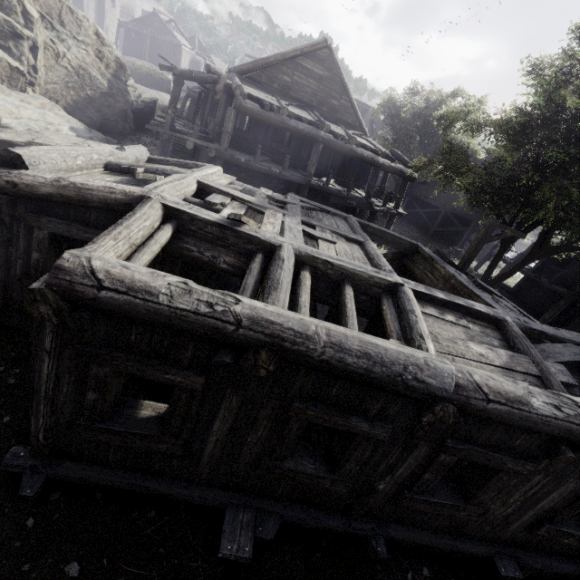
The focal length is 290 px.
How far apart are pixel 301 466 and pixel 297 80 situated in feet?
57.2

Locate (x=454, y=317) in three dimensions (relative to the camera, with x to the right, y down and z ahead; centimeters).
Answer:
(293, 49, 517)

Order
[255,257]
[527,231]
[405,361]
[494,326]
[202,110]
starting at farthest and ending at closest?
[202,110], [527,231], [494,326], [255,257], [405,361]

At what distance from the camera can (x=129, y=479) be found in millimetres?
3930

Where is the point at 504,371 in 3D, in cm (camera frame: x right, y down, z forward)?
(321, 122, 435)

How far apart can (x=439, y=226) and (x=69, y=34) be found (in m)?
32.4

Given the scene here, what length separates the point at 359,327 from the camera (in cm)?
991

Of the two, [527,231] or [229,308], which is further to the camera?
[527,231]

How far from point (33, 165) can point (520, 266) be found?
764 inches

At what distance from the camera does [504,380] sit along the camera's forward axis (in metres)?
3.62

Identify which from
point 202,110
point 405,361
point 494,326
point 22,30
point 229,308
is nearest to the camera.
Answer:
point 229,308

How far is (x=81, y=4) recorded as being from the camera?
49.7 metres

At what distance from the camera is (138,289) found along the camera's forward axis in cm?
284

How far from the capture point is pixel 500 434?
372 cm

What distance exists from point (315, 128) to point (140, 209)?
12.8 metres

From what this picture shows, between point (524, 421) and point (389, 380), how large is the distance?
70.5 inches

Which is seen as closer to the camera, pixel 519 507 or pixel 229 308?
pixel 229 308

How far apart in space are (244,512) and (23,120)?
44.2ft

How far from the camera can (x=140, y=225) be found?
4.02 m

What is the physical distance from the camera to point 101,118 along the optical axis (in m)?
16.4

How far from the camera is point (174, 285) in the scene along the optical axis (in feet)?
9.82

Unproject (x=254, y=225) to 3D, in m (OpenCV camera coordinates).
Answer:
(-0.65, -1.17, 5.25)

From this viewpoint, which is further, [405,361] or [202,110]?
[202,110]
